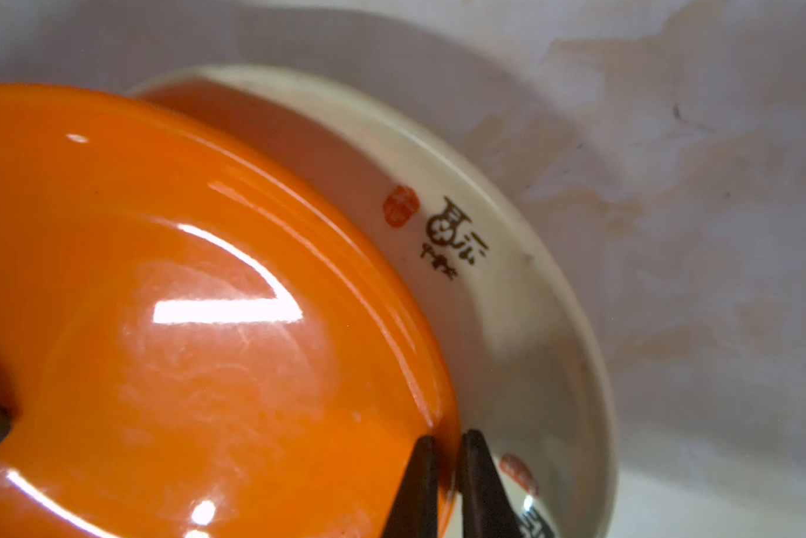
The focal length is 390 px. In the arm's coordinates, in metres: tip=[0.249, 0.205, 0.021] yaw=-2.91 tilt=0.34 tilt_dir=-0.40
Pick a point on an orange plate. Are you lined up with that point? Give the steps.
Orange plate: at (196, 337)
Going straight down, the gripper lands at: (445, 455)
Gap right in the image ≈ -0.064 m
Gap up in the image ≈ 0.023 m
Image right, in the arm's axes = (cos(yaw), sin(yaw)) = (cos(-2.91), sin(-2.91)) = (-0.973, -0.230)
Image up, in the arm's axes = (-sin(yaw), cos(yaw)) = (0.230, -0.973)
Move = gap right · image right + gap up · image up = -0.064 · (-0.973, -0.230) + 0.023 · (0.230, -0.973) = (0.068, -0.008) m
Goal = tip + move = (0.249, 0.205) + (0.068, -0.008) = (0.317, 0.197) m
Length of the move = √(0.068² + (-0.008)²) = 0.068 m
Lined up (within 0.02 m)? 0.068 ≥ 0.02, so no
